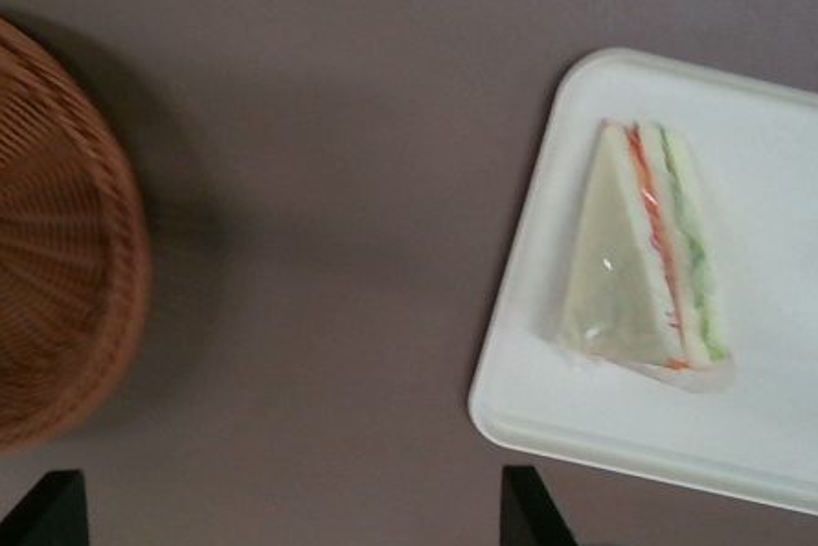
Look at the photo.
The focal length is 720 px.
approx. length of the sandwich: 0.142 m.
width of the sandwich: 0.082 m.
